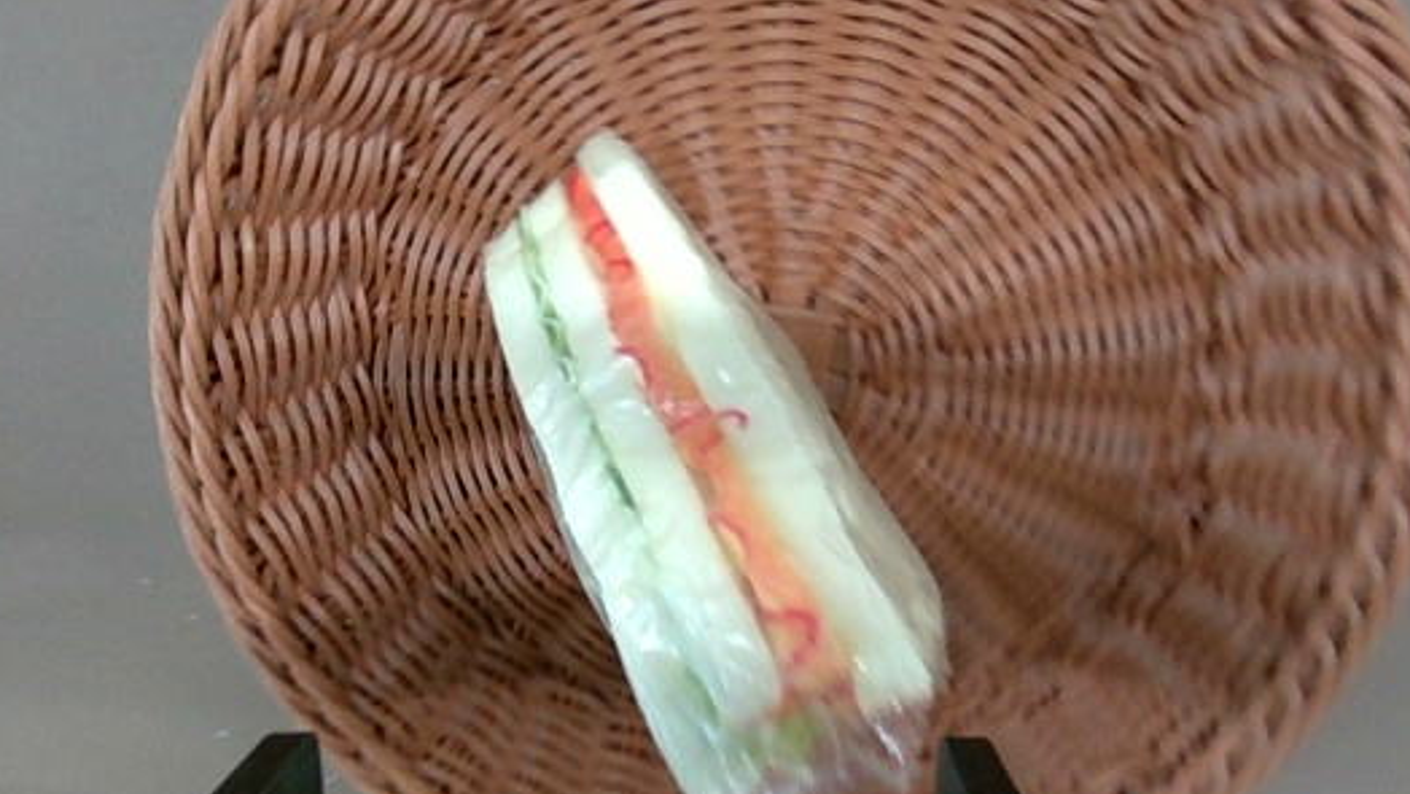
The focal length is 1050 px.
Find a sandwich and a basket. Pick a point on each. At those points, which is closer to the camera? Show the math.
Sandwich: at (709, 512), depth: about 19.9 cm
Basket: at (1139, 162), depth: about 25.8 cm
Comparison: 19.9 < 25.8
Closer: sandwich
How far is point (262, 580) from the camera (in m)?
0.252
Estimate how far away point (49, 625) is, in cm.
31.4
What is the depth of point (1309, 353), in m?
0.246
